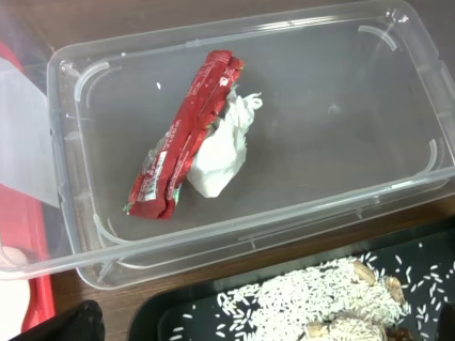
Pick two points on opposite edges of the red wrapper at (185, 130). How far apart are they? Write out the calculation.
Physical span ≈ 12.9 cm
Endpoints: (143, 217), (224, 52)
Apparent span = √((224 − 143)² + (217 − 52)²) = 184 px
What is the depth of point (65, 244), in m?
0.22
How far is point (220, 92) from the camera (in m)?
0.24
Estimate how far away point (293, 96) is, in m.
0.28
